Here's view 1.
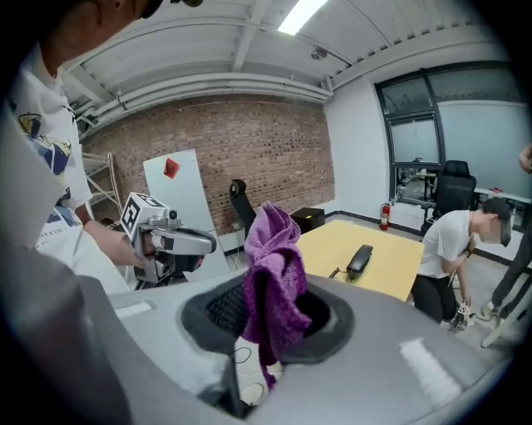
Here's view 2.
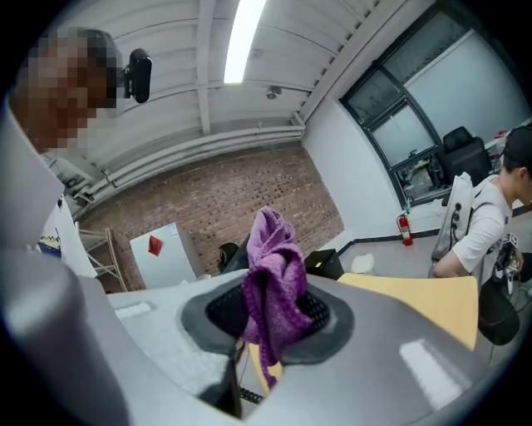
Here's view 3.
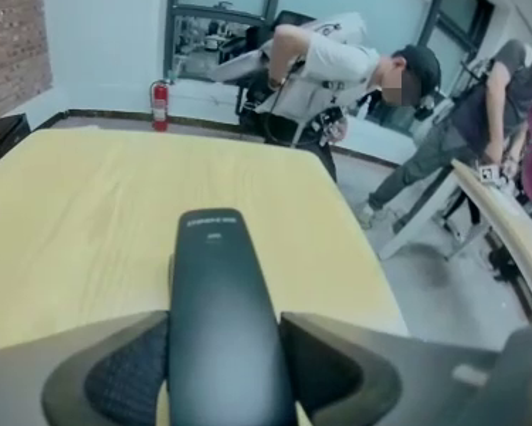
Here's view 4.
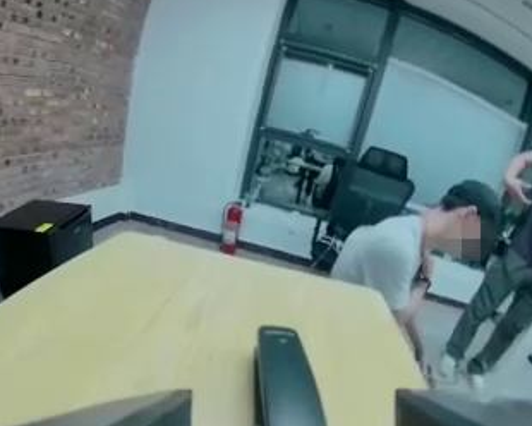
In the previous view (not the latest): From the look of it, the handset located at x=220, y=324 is 0.1 meters from the camera.
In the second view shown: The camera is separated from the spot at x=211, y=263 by 1.5 meters.
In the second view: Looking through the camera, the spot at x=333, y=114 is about 1.7 meters away.
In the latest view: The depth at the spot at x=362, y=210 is 1.9 meters.
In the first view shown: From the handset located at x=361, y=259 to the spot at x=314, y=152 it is 2.4 meters.
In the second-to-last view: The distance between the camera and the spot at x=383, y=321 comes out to 0.2 meters.
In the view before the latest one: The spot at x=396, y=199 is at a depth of 2.1 meters.
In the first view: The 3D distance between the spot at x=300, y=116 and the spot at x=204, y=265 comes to 2.9 meters.
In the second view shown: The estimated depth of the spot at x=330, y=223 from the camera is 2.3 meters.
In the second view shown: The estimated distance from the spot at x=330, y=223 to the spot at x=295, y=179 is 1.1 meters.
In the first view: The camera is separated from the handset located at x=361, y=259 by 0.4 meters.
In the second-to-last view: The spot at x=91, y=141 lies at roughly 0.3 meters from the camera.
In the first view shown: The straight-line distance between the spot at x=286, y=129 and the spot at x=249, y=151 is 0.8 meters.
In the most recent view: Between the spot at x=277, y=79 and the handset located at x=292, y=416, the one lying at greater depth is the spot at x=277, y=79.
